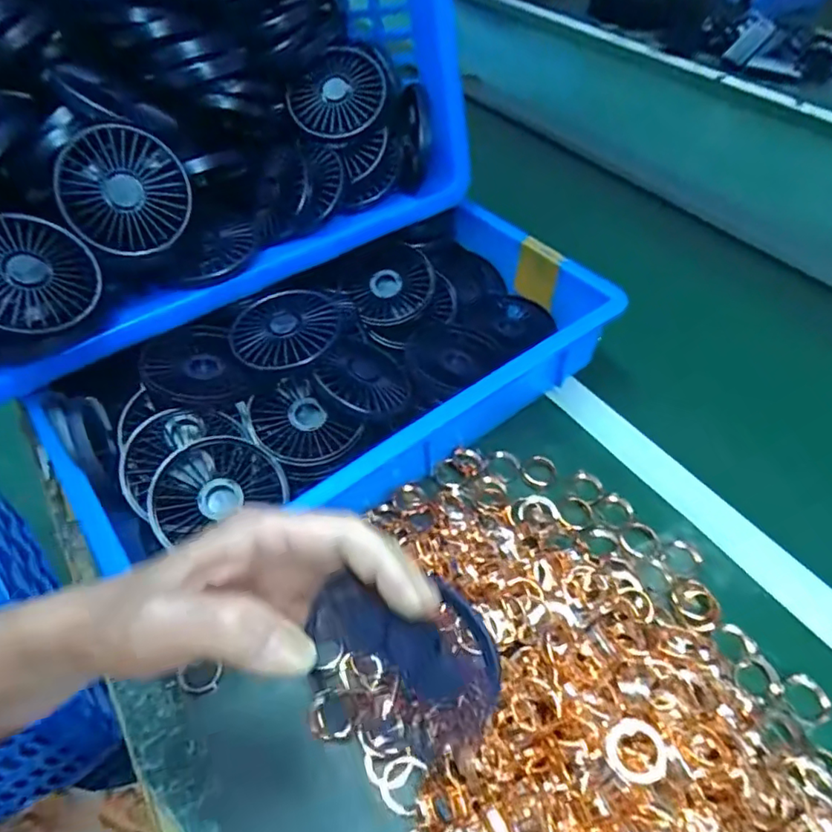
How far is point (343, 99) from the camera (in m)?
0.490
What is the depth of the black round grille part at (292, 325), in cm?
45.0
